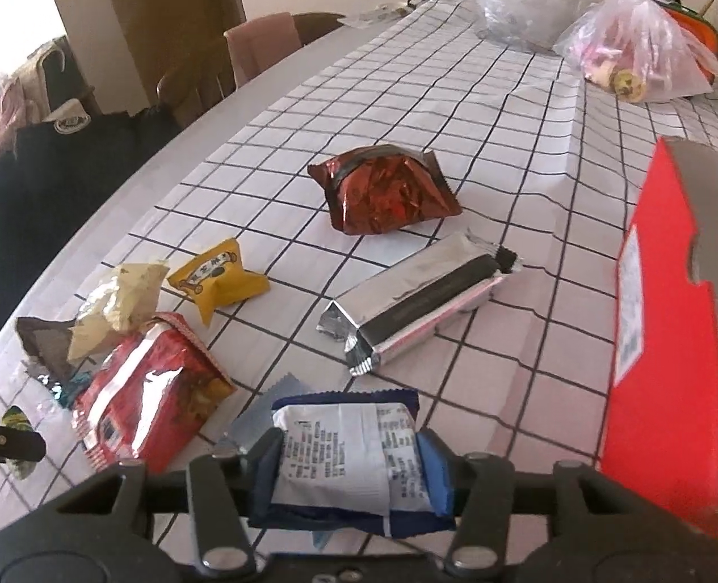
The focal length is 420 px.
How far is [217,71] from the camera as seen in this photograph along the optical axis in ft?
2.439

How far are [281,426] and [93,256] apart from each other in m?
0.316

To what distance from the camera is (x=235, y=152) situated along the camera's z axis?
0.417m

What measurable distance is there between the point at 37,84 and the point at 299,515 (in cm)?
204.2

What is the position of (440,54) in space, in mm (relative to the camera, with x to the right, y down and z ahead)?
(121, -362, 561)

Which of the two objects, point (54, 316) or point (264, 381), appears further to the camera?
point (54, 316)

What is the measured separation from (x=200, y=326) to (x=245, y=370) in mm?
52

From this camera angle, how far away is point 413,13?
2.308ft

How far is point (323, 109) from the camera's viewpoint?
1.508 feet

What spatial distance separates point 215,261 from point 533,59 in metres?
0.566

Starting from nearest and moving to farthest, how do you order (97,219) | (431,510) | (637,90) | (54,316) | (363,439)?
(431,510) < (363,439) < (54,316) < (97,219) < (637,90)

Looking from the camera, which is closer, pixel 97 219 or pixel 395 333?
pixel 395 333

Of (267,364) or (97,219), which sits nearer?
(267,364)

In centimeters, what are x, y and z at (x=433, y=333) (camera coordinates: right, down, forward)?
(4.3, 2.4, 24.2)

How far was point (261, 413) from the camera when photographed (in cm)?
21.3

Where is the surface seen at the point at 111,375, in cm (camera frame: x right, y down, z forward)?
(-14.8, 4.6, 21.7)

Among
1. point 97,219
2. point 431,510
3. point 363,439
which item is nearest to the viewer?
point 431,510

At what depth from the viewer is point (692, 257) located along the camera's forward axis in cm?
13.6

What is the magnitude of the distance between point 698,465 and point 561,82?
1.724 ft

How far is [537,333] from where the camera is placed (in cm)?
23.5

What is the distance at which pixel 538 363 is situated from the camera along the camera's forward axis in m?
0.222

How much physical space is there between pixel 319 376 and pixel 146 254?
202mm

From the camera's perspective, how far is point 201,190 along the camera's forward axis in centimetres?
37.9
